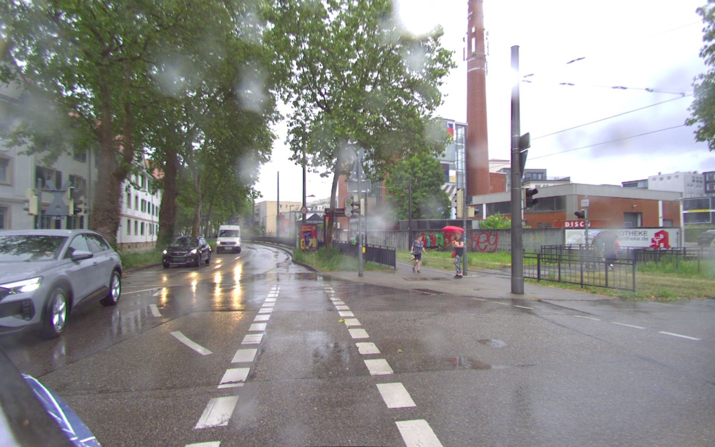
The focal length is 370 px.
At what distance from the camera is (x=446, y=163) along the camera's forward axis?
53312 millimetres

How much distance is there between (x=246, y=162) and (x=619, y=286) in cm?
1978

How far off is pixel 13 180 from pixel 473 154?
174 feet

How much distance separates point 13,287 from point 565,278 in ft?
44.5

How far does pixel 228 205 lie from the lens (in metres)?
40.1

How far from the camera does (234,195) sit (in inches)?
1629

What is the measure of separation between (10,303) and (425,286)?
9.34m

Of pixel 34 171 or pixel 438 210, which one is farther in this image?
pixel 438 210

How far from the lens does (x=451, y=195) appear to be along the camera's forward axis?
175 ft

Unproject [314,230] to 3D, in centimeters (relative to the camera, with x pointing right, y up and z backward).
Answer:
(-267, -58, -2630)

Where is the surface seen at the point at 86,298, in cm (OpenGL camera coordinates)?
(-457, -128, -641)

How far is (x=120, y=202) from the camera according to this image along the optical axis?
672 inches

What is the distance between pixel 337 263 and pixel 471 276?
6014mm

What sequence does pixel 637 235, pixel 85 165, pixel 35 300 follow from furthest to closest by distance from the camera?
pixel 85 165, pixel 637 235, pixel 35 300

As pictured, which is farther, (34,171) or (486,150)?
(486,150)

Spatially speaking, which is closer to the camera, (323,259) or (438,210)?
(323,259)

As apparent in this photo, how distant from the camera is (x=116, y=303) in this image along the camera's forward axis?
27.3 ft

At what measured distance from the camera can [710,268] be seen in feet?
47.5

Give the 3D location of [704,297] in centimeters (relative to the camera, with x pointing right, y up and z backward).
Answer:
(898, -187, -948)

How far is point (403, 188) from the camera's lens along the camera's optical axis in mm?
50013

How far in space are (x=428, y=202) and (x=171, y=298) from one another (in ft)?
109

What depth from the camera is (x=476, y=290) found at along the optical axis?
10.7 meters

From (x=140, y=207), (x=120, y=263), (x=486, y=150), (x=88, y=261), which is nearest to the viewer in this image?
(x=88, y=261)
